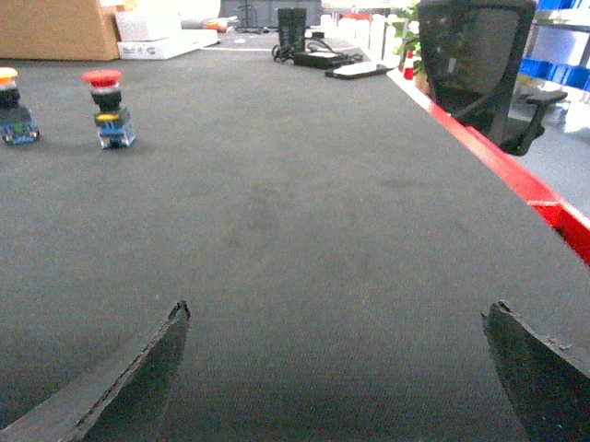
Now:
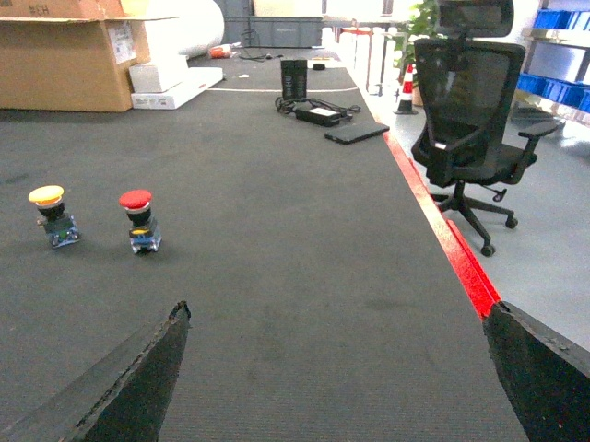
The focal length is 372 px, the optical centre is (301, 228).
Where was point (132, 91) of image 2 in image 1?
[118, 40]
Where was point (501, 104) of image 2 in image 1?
[508, 65]
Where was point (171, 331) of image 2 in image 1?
on the gripper
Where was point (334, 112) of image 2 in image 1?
[334, 55]
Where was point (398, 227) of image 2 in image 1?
[411, 132]
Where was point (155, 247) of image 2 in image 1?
[127, 142]
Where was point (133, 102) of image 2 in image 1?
[119, 52]
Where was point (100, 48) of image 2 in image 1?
out of view
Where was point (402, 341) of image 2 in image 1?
[425, 211]
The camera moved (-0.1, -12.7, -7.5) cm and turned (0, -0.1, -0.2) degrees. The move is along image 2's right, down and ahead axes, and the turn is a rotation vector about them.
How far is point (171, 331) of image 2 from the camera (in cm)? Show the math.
Match in image 1: it moves with the camera, so can't triangulate
Depth by eye ≈ 8.8 cm
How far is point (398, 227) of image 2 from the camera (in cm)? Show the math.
Match in image 1: (411, 132)
Lens distortion: small
Without the rotation = (411, 132) rotated by (0, 0.1, 0.2) degrees = (412, 132)
Parallax in y = 132 - 227 = -95 px
Pixels from centre = 132 - 228 = -96 px
Depth = (focal length × move down - pixels from centre × move ahead) / parallax = (372 × (-12.7) - (-96) × (-7.5)) / (-95) = (-4724.4 - 720) / (-95) = -5444.4 / (-95) = 57.3 cm
